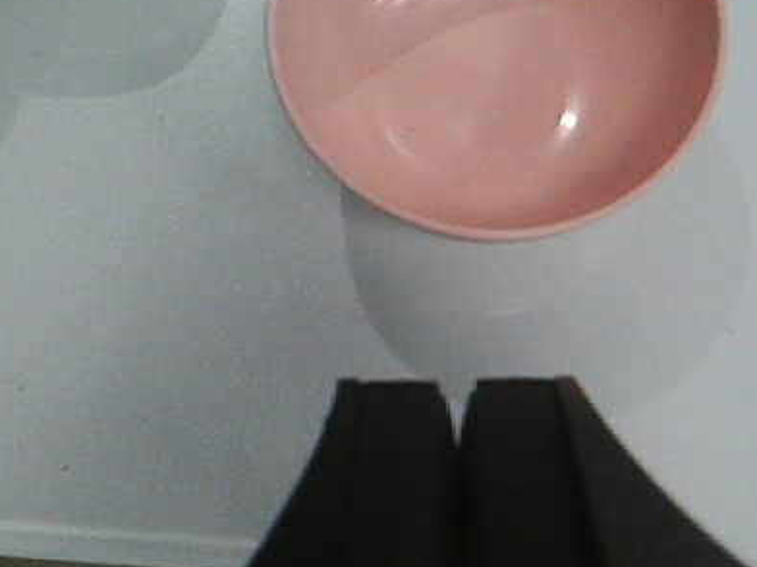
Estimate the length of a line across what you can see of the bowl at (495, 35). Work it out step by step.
Physical span ≈ 14.0 cm
Opposite edges: (267, 33), (723, 33)
Apparent span = 723 - 267 = 456 px
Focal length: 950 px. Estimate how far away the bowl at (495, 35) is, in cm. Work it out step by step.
Distance = focal length * physical span / apparent span = 950 * 14.0 / 456 = 29.2 cm
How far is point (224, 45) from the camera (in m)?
0.342
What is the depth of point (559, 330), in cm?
31.2
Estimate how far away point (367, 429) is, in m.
0.096
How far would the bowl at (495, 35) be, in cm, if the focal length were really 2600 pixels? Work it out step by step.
Distance = focal length * physical span / apparent span = 2600 * 14.0 / 456 = 79.8 cm
